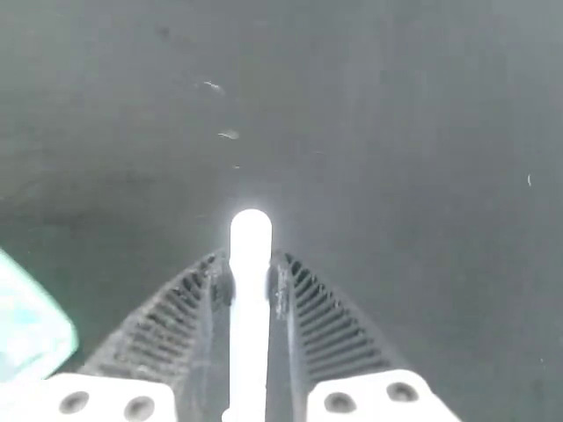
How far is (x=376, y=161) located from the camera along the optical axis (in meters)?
0.317

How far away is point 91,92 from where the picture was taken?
0.949 feet

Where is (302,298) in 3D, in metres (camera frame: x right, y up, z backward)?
(0.007, -0.025, -0.107)

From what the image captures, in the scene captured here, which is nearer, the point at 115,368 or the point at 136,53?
the point at 115,368

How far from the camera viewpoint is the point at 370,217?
315 millimetres

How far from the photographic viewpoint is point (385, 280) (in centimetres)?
31.6

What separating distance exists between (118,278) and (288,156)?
154mm

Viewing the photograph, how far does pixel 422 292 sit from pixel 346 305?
24.3 cm

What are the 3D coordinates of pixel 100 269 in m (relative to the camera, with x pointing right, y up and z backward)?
(-0.126, -0.046, -0.287)

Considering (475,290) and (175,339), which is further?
(475,290)

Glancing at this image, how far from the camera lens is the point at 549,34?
1.096 feet

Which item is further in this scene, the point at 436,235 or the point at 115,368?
the point at 436,235

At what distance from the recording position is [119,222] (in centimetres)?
29.0

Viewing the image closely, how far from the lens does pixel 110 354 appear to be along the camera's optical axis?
0.083 m

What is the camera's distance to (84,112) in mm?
288

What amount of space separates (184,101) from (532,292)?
321 mm

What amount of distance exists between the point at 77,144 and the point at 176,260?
0.357 ft

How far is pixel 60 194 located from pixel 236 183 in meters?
0.125

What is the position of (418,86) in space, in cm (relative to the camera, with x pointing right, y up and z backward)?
(11.4, 9.5, -32.1)

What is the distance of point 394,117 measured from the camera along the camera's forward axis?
0.319 meters

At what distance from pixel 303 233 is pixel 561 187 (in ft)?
0.735
